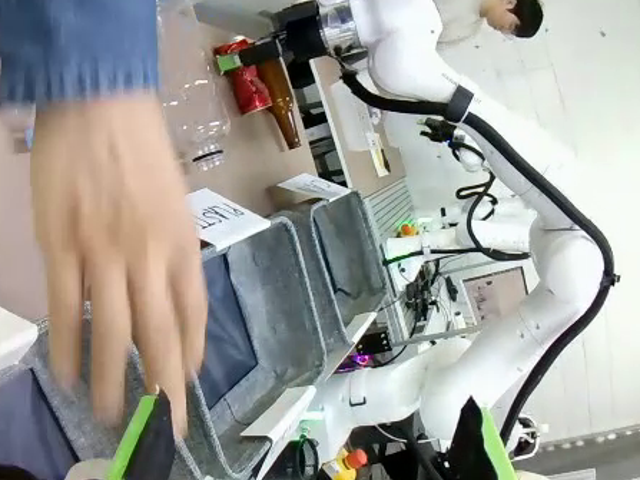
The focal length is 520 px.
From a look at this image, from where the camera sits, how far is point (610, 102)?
2.94m

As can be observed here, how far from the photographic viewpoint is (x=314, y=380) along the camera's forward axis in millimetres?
666

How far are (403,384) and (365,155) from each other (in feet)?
4.56

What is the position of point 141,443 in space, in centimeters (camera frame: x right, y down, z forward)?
(-4.2, 4.8, 11.2)

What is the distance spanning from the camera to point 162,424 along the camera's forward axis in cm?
12.6

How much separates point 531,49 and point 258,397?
3.17 m

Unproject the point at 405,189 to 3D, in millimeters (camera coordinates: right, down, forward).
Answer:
(464, -272, 2769)

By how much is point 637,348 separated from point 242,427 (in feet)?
11.76

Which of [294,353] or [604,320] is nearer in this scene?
[294,353]

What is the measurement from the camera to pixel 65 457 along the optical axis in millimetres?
380

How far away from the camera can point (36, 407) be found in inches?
14.56

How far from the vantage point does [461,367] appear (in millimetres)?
866

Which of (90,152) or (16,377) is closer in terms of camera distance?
(90,152)

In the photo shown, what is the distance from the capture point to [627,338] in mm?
3213

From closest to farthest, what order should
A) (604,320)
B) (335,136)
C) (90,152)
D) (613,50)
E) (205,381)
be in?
1. (90,152)
2. (205,381)
3. (335,136)
4. (613,50)
5. (604,320)

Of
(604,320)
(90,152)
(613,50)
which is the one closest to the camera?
(90,152)

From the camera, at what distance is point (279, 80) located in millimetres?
884

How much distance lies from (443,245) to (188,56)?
1759 millimetres

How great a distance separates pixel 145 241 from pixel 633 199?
354.1 centimetres

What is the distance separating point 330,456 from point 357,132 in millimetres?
1427

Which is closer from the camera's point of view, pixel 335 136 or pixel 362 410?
pixel 362 410

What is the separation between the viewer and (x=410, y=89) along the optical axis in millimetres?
707

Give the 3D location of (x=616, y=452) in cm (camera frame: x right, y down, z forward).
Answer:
(226.5, 151.8, 322.8)
